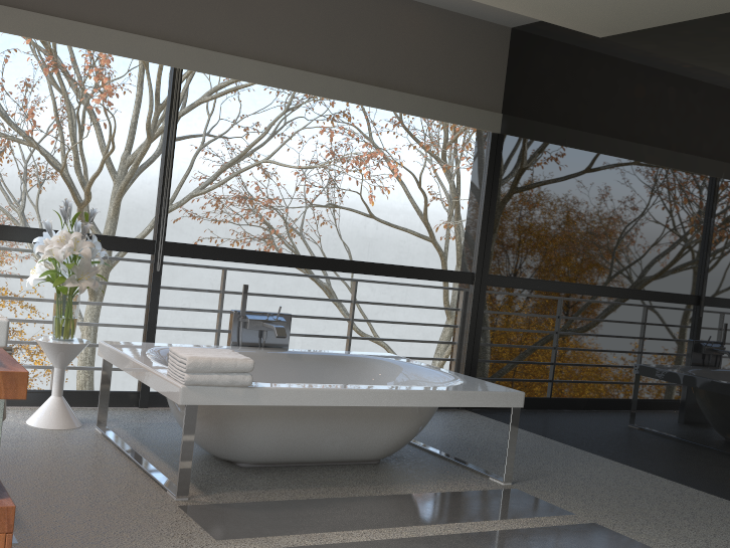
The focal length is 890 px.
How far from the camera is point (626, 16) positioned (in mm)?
5623

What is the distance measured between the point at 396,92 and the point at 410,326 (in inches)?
112

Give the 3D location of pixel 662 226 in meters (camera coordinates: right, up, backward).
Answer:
(1.84, 0.29, -5.62)

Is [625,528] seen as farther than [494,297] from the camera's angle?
No

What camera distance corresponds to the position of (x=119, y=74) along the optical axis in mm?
7107

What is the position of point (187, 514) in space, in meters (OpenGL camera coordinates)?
(-0.74, -1.00, -3.66)

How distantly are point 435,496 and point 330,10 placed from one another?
11.2 feet

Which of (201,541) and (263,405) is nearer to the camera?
(201,541)

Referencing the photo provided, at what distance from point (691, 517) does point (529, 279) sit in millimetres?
2348

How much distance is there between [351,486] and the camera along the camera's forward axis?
4415mm

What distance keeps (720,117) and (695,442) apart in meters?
1.91

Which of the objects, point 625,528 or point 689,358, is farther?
point 689,358

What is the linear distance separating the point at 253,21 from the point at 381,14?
3.30 feet

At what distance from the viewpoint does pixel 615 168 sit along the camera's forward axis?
19.6 ft

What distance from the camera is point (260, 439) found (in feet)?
14.3

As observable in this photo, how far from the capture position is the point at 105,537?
10.7 ft

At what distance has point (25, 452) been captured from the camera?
4287 millimetres

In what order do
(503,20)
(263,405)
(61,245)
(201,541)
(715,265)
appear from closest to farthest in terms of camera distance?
(201,541) < (263,405) < (61,245) < (715,265) < (503,20)

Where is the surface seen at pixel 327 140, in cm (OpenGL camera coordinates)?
(-34, 120, -803)

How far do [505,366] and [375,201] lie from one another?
232 centimetres

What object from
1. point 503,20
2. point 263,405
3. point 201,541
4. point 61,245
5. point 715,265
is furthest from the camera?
point 503,20

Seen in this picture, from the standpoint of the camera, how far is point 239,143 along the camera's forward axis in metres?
7.54

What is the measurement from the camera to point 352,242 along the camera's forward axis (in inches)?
321
